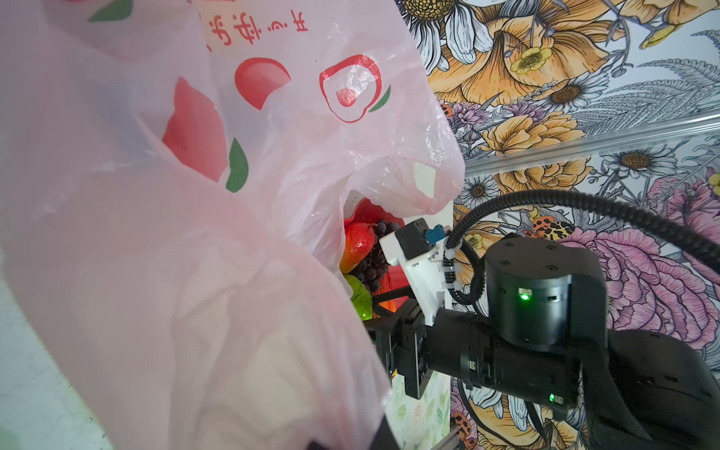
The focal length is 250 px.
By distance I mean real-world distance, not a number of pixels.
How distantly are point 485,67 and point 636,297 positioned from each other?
59.5 centimetres

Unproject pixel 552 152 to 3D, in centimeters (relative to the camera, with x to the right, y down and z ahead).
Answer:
(58.4, -17.5, 73.3)

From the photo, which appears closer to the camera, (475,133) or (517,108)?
(517,108)

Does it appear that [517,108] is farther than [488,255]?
Yes

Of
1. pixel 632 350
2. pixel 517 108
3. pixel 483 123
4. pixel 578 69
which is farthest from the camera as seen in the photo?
pixel 483 123

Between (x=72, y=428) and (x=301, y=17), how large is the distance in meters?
0.310

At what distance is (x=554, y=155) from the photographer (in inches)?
28.82

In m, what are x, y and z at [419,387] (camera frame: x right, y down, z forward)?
(0.062, 0.144, 0.228)

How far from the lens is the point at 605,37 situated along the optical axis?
44.7cm

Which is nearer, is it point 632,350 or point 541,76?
point 632,350

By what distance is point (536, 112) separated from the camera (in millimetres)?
625

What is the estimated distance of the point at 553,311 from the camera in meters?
0.167

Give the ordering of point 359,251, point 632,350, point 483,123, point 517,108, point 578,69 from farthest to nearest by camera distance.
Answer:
point 483,123, point 517,108, point 578,69, point 359,251, point 632,350

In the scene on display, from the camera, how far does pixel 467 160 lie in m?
0.860

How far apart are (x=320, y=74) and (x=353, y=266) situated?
21.4cm

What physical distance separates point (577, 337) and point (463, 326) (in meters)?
0.079

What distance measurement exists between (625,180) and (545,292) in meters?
0.749

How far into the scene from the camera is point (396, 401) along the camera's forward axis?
1.574ft

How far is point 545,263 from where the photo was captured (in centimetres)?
17.3

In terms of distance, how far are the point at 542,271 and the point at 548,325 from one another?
36mm

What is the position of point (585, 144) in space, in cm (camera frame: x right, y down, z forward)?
(63.8, -18.3, 68.7)

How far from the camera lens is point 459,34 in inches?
18.54

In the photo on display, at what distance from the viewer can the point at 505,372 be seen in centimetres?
20.1
